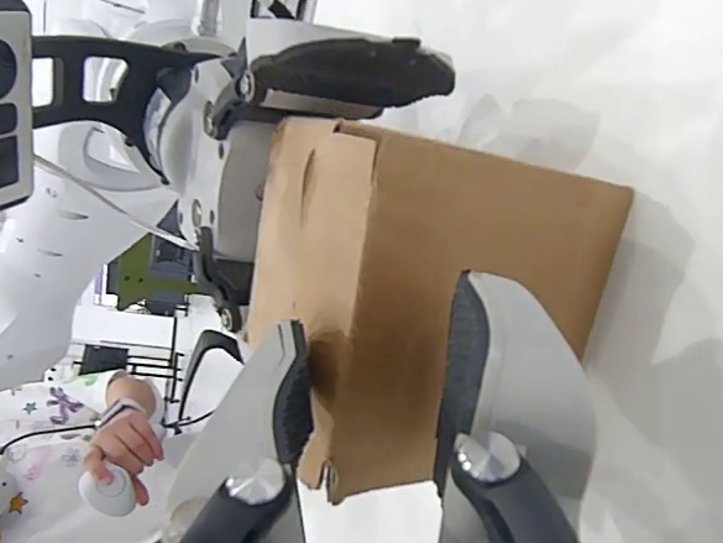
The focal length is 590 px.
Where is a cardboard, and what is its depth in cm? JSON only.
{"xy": [372, 224], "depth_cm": 12.2}
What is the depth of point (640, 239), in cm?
14.9
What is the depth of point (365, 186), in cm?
12.3
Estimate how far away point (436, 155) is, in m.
0.123
